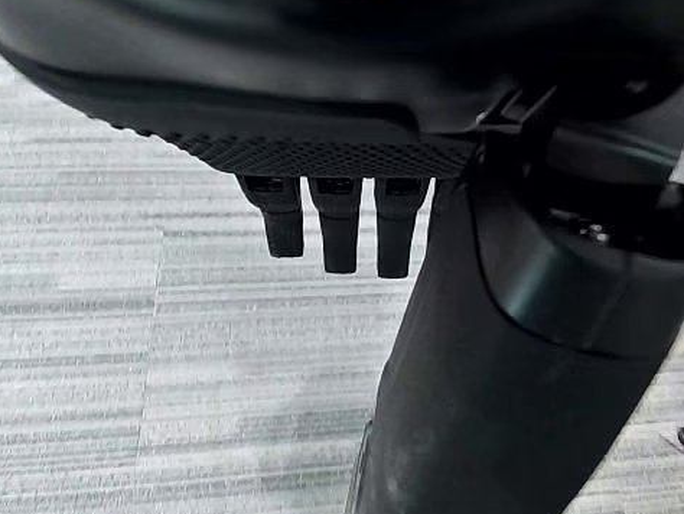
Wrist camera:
is point (479, 428) more distant from the lens than point (273, 353)
Answer yes or no.
No
Give me the depth of point (97, 189). [centimeters]
Approximately 63.8 cm
How far away does point (153, 201) sit from the point where this was shot? [centimeters]
Approximately 63.2 cm
